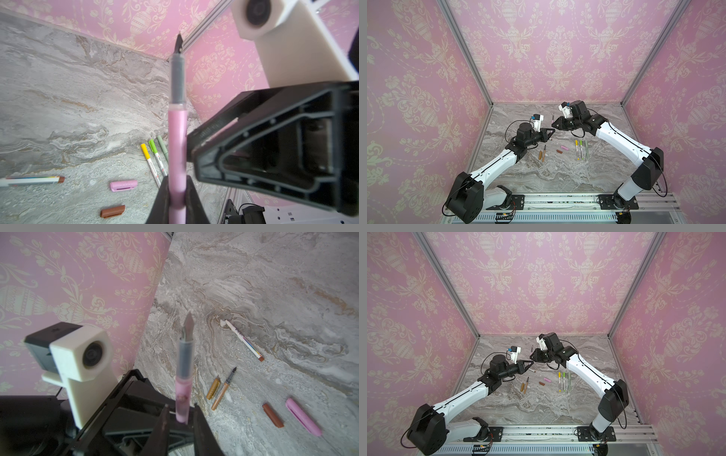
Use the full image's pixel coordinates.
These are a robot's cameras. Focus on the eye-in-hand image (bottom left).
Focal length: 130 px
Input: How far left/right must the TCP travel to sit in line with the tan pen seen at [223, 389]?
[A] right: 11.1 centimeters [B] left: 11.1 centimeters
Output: [A] right: 11.1 centimeters
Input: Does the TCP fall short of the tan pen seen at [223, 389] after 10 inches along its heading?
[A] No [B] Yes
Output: [A] No
